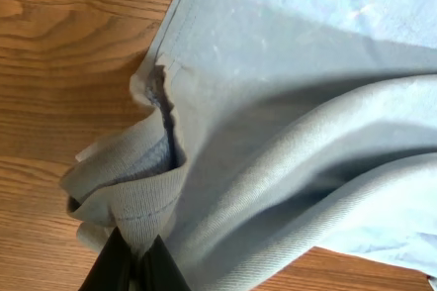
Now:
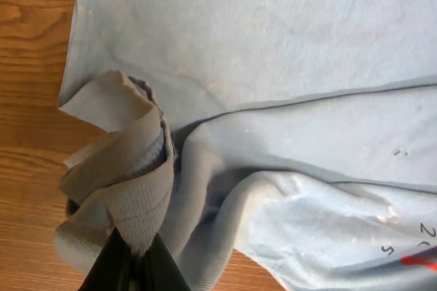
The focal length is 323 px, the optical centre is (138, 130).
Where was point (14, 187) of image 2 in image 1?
[9, 200]
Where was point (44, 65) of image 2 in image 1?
[48, 69]
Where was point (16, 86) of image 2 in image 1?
[15, 91]
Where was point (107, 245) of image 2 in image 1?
on the gripper
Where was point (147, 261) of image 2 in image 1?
on the gripper
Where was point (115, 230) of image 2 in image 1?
on the gripper
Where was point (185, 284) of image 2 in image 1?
on the gripper
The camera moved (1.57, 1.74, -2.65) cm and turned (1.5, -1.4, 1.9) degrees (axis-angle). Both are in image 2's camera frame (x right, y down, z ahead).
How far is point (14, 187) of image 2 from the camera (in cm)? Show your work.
Same point in image 1: (9, 200)
Lens distortion: small
With the camera's turn undone = (9, 200) rotated by (-1.5, 1.4, -1.9) degrees = (20, 212)
Disparity in y = 212 - 187 = 25 px
Pixels from centre = 212 - 130 = 82 px
Depth = (focal length * move down - pixels from centre * move ahead) / disparity = (323 * 1.74 - 82 * (-2.65)) / 25 = (562.02 - (-217.3)) / 25 = 779.32 / 25 = 31.2 cm
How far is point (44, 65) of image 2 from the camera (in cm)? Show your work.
Same point in image 1: (48, 69)
Lens distortion: small
With the camera's turn undone = (48, 69) rotated by (-1.5, 1.4, -1.9) degrees = (55, 81)
Disparity in y = 81 - 65 = 16 px
Pixels from centre = 81 - 130 = -49 px
Depth = (focal length * move down - pixels from centre * move ahead) / disparity = (323 * 1.74 - (-49) * (-2.65)) / 16 = (562.02 - 129.85) / 16 = 432.17 / 16 = 27.0 cm
